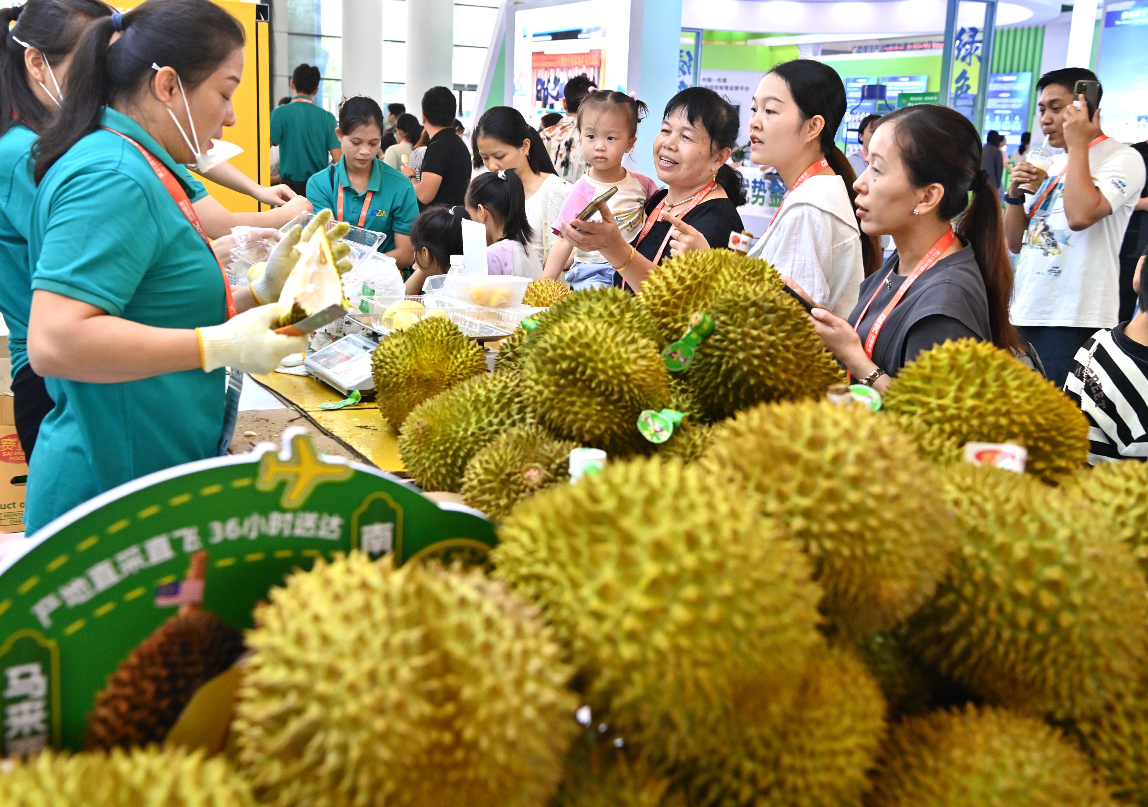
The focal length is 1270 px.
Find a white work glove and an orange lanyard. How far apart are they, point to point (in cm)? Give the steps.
White work glove: pixel (248, 341), depth ≈ 163.8 cm
Orange lanyard: pixel (183, 207), depth ≈ 174.6 cm
Difference across the image ≈ 22.3 cm
Depth difference = 174.6 − 163.8 = 10.8 cm
Distance = √(difference across the image² + depth difference²) = √(22.3² + 10.8²) = 24.8 cm
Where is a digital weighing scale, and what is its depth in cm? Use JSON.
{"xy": [344, 363], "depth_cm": 230.2}
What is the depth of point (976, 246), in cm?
204.5
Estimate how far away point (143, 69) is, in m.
1.727
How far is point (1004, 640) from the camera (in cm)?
113.5
